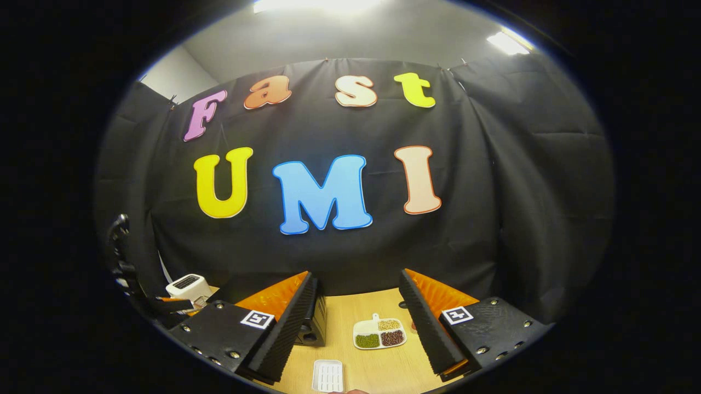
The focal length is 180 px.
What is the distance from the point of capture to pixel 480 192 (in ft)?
1.98

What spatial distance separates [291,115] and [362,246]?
61.9 cm

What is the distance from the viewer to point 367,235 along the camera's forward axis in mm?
605

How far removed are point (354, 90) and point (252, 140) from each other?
1.545ft

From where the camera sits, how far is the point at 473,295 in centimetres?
49.1

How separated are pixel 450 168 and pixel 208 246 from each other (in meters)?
1.07

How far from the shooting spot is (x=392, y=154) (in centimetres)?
60.4

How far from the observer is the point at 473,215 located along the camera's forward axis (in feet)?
2.00

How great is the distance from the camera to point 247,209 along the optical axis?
21.96 inches

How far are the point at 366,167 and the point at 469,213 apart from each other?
479mm

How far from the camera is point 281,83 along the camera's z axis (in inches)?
21.87

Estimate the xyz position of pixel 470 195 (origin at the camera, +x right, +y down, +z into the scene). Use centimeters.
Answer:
(49.8, -2.6, 60.6)

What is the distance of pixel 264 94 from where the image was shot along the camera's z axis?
54.9 cm

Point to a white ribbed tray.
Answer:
(327, 376)

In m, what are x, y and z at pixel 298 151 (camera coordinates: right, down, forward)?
(-0.184, -0.196, 0.574)
